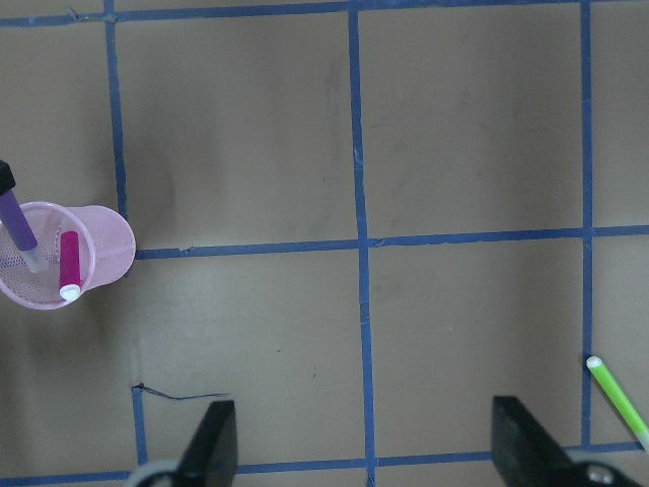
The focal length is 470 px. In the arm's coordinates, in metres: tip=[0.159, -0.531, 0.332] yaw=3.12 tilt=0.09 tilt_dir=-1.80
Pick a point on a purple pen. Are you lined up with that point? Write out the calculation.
Purple pen: pixel (12, 217)
Going straight down, the gripper lands at: (333, 292)
Offset right in the picture ~ -0.251 m
Offset up in the picture ~ 0.080 m
Picture right, in the arm's axes = (cos(yaw), sin(yaw)) = (cos(3.12), sin(3.12)) = (-1.000, 0.022)
Picture up, in the arm's axes = (-sin(yaw), cos(yaw)) = (-0.022, -1.000)
Move = offset right * picture right + offset up * picture up = -0.251 * (-1.000, 0.022) + 0.080 * (-0.022, -1.000) = (0.249, -0.086) m
New position = tip + move = (0.159, -0.531) + (0.249, -0.086) = (0.408, -0.617) m
Distance to move = sqrt(0.249**2 + (-0.086)**2) = 0.263 m
Lined up (within 0.02 m)? 0.263 >= 0.02, so no
